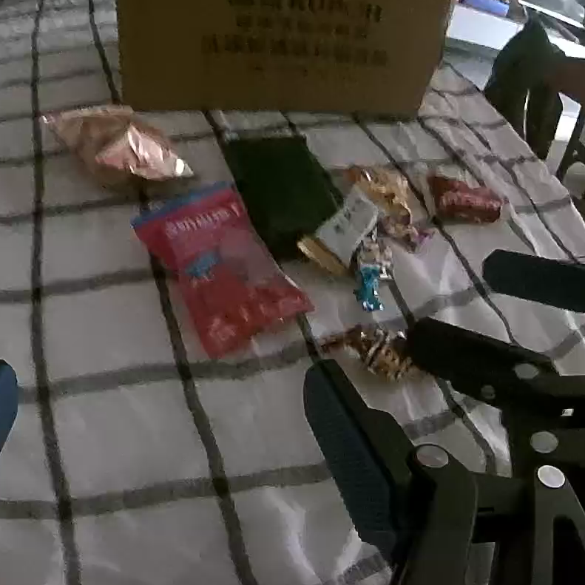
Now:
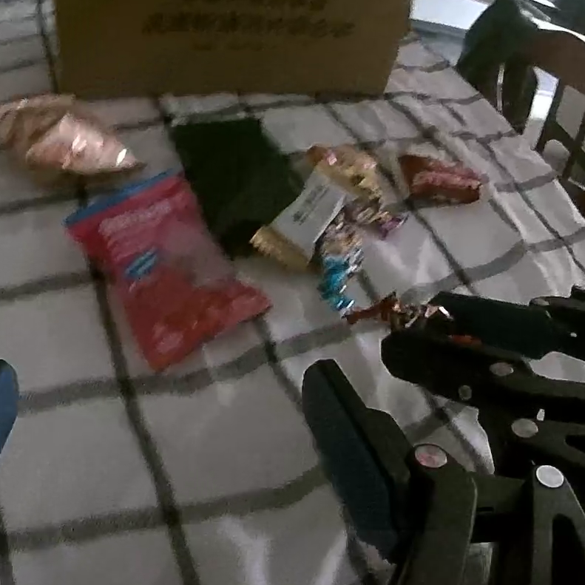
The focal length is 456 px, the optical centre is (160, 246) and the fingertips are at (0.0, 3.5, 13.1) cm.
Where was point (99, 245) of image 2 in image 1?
[163, 245]
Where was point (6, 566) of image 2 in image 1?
[68, 529]
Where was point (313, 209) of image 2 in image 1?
[352, 222]
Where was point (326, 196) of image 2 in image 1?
[363, 210]
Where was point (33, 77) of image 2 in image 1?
[92, 85]
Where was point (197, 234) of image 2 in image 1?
[249, 239]
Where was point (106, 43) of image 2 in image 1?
[166, 60]
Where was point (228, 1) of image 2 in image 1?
[279, 28]
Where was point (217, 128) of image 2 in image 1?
[266, 144]
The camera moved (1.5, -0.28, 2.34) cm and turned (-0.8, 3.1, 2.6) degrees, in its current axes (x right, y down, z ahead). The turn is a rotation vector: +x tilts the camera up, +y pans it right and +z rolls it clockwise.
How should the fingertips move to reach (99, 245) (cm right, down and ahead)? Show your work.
Same point in image 1: (163, 245)
Lens distortion: small
Without the rotation = (163, 245) rotated by (0.8, -3.1, -2.6) degrees = (138, 239)
Shift in x = 138 − 99 = 39 px
Pixels from centre = 138 − 160 = -22 px
Depth = (focal length × move right − pixels from centre × move ahead) ÷ shift = (456 × 1.5 − (-22) × 2.34) ÷ 39 = (684 − (-51.48)) ÷ 39 = 735.48 ÷ 39 = 18.9 cm
Right of the camera = (x − centre x) × depth ÷ focal length = (99 − 160) × 18.9 ÷ 456 = -2.5 cm
Down from the camera = (y − centre y) × depth ÷ focal length = (245 − 246) × 18.9 ÷ 456 = 0.0 cm
Offset = (right, down, depth) − fingertips = (-2.5, 0.0, 18.9) − (0.0, 3.5, 13.1) = (-2.5, -3.5, 5.8) cm
Between the fingers? no
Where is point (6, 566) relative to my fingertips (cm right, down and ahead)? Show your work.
Same point in image 1: (68, 529)
Lens distortion: too large to triangulate
Depth ≈ 12.0 cm
Right of the camera ≈ -5.2 cm
Down from the camera ≈ 10.8 cm
Offset = (right, down, depth) − fingertips = (-5.2, 10.8, 12.0) − (0.0, 3.5, 13.1) = (-5.2, 7.3, -1.1) cm
Between the fingers? no
